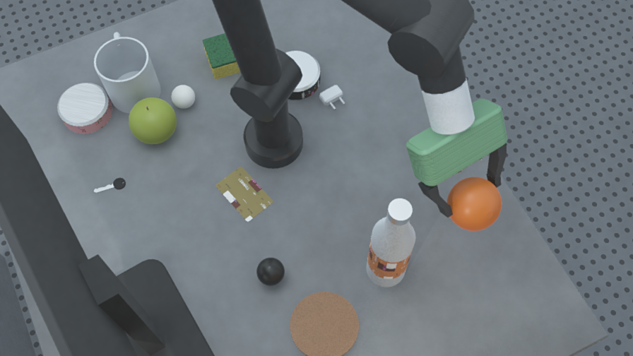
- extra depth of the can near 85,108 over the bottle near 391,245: 24 cm
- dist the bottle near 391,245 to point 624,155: 127 cm
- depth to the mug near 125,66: 125 cm
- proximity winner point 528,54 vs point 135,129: Point 135,129
